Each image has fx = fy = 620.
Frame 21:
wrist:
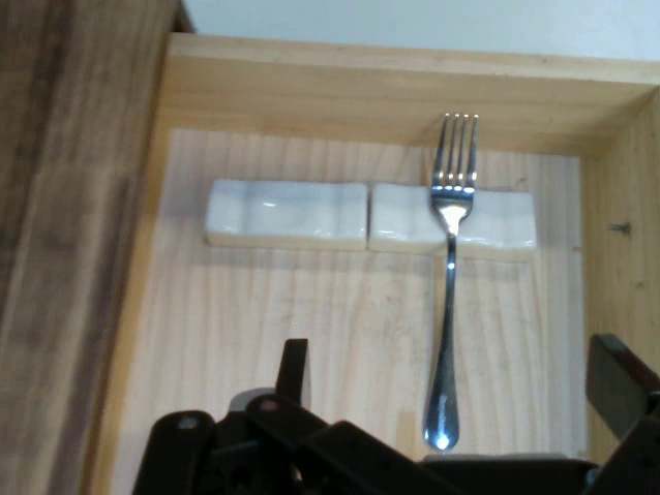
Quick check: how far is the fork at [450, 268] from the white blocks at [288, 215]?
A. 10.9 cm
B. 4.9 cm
A.
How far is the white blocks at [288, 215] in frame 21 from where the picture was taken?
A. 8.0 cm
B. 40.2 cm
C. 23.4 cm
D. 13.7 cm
B.
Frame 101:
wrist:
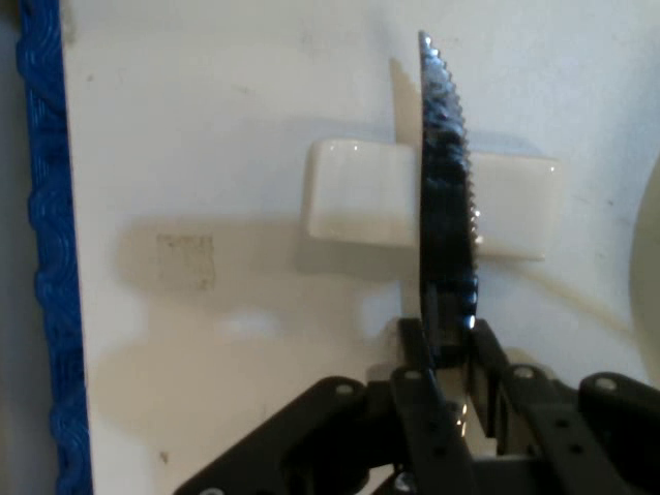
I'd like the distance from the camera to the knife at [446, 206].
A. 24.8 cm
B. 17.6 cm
B.
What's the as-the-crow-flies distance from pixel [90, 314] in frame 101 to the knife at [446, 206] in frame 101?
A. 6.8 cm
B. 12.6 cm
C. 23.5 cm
B.
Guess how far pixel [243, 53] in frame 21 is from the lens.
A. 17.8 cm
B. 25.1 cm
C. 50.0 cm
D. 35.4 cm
D.
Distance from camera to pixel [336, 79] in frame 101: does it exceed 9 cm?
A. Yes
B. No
A.
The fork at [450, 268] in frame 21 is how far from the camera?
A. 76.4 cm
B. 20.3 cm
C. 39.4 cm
C.
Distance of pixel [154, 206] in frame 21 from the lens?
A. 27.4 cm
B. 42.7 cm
B.
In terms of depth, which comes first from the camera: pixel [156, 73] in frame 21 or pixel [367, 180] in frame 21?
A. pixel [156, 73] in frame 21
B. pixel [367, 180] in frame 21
A.
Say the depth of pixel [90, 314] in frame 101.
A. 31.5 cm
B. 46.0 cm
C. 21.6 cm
C.
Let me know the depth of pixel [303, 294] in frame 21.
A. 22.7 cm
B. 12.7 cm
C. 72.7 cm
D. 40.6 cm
D.
